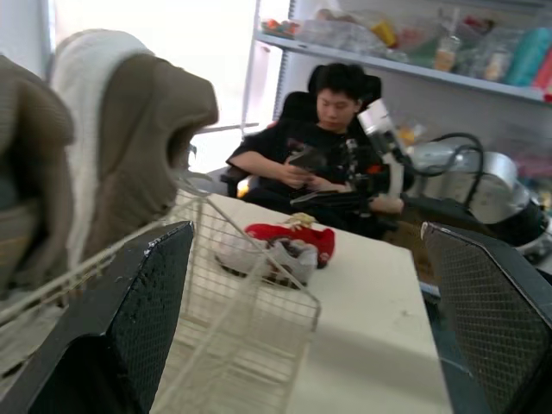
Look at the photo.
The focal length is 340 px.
* **estimated depth of pixel (525, 89):** 119.5 cm.
* **pixel (349, 191) depth (from camera):** 38.1 cm.
* **straight-line distance pixel (439, 162) to pixel (525, 89):** 115.3 cm.
* **range to pixel (90, 68):** 23.4 cm.
* **pixel (98, 107) observed depth:** 23.6 cm.
* **which farther pixel (122, 64) or pixel (439, 162):** Pixel (439, 162).
* **measured distance pixel (98, 107) to pixel (90, 68):** 2.7 cm.
